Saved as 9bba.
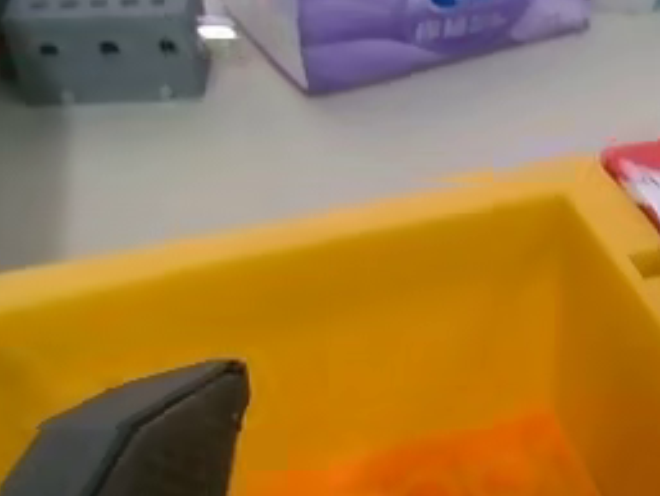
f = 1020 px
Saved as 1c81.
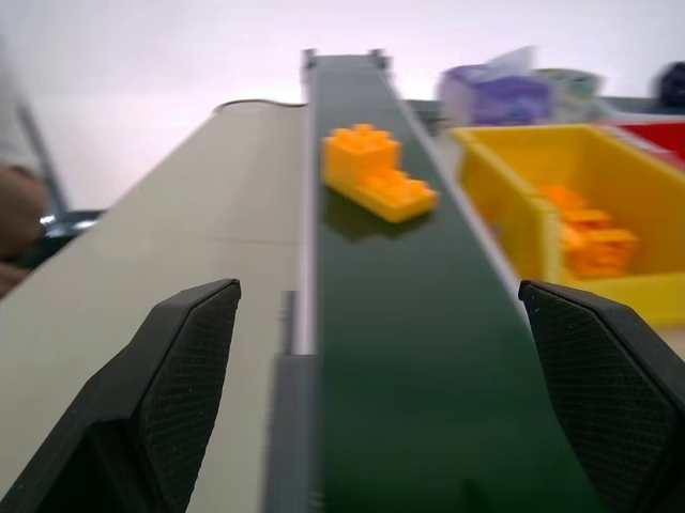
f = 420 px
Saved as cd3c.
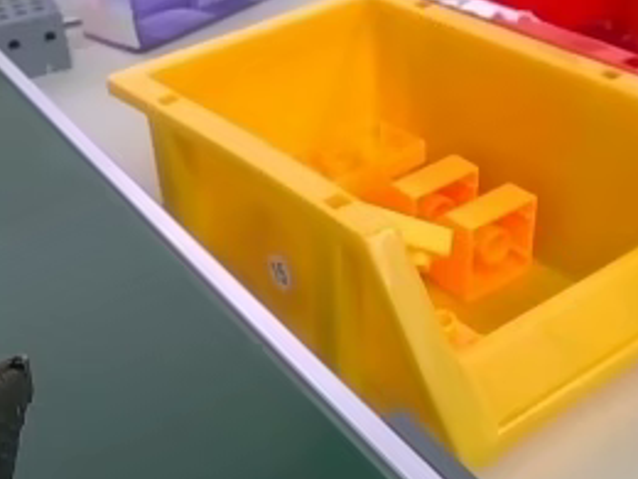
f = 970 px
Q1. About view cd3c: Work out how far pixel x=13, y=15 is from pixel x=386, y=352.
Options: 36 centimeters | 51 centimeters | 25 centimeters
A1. 36 centimeters

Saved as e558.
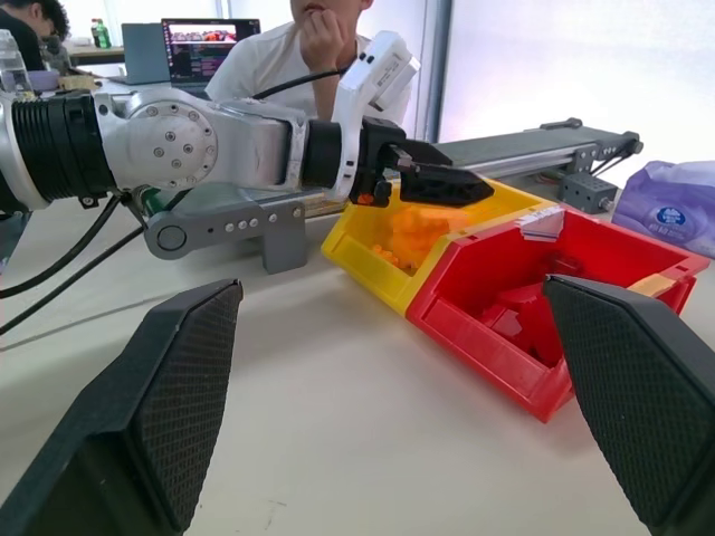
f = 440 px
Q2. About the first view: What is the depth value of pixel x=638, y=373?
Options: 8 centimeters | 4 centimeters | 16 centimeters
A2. 16 centimeters

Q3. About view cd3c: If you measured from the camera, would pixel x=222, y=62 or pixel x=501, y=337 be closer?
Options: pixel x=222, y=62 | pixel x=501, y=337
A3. pixel x=501, y=337

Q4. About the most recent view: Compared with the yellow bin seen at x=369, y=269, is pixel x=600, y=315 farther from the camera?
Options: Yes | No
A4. No

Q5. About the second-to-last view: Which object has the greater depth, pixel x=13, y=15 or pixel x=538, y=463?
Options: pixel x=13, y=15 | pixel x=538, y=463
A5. pixel x=13, y=15

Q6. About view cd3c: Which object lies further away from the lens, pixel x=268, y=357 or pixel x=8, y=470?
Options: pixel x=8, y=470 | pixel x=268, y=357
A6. pixel x=268, y=357

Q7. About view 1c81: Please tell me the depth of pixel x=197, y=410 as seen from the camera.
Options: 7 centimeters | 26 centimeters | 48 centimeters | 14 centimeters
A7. 7 centimeters

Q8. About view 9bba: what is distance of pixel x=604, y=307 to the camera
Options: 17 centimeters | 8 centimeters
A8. 17 centimeters

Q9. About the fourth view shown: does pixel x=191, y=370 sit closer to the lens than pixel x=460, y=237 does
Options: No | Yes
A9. Yes

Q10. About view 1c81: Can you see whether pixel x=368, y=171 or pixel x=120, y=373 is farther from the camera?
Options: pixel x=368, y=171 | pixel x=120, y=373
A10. pixel x=368, y=171

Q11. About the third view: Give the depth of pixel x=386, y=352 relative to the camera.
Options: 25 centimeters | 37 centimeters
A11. 25 centimeters

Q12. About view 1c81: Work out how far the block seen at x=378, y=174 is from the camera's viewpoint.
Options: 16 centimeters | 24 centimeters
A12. 24 centimeters

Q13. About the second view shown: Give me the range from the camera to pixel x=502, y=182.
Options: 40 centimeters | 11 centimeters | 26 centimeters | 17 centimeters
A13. 26 centimeters

